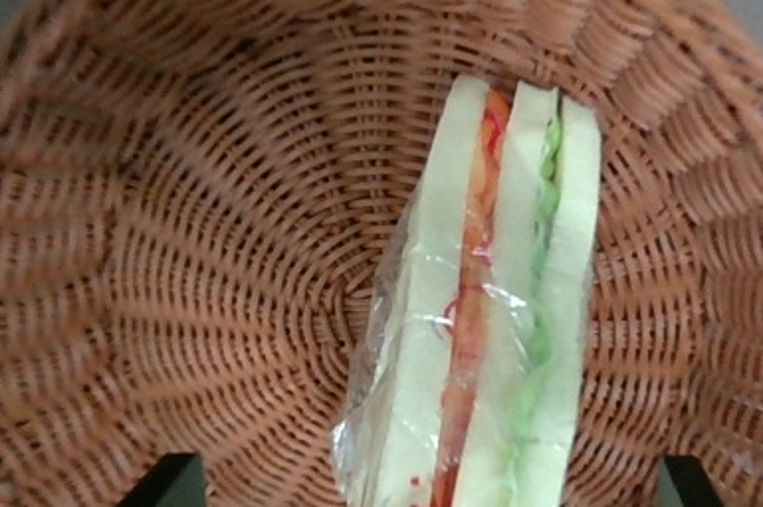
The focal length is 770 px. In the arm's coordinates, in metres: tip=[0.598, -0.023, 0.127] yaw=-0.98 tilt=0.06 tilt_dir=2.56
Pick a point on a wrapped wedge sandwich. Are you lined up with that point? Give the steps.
Wrapped wedge sandwich: pixel (474, 369)
Where the gripper would land: (452, 407)
Error right in the picture ≈ 0.005 m
Error up in the picture ≈ 0.007 m
Picture right, in the arm's axes = (cos(yaw), sin(yaw)) = (cos(-0.98), sin(-0.98)) = (0.557, -0.830)
Picture up, in the arm's axes = (-sin(yaw), cos(yaw)) = (0.830, 0.557)
Move = error right × picture right + error up × picture up = 0.005 × (0.557, -0.830) + 0.007 × (0.830, 0.557) = (0.009, 0.000) m
New position = tip + move = (0.598, -0.023) + (0.009, 0.000) = (0.607, -0.023) m
Distance to move = √(0.009² + 0.000²) = 0.009 m
Lined up (within 0.02 m)? 0.009 < 0.02, so yes
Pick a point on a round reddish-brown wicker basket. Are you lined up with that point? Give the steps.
Round reddish-brown wicker basket: pixel (135, 232)
Where the gripper would land: (452, 407)
Error right in the picture ≈ -0.123 m
Error up in the picture ≈ 0.027 m
Picture right, in the arm's axes = (cos(yaw), sin(yaw)) = (cos(-0.98), sin(-0.98)) = (0.557, -0.830)
Picture up, in the arm's axes = (-sin(yaw), cos(yaw)) = (0.830, 0.557)
Move = error right × picture right + error up × picture up = -0.123 × (0.557, -0.830) + 0.027 × (0.830, 0.557) = (-0.046, 0.117) m
New position = tip + move = (0.598, -0.023) + (-0.046, 0.117) = (0.552, 0.094) m
Distance to move = √((-0.046)² + 0.117²) = 0.126 m
Lined up (within 0.02 m)? 0.126 ≥ 0.02, so no
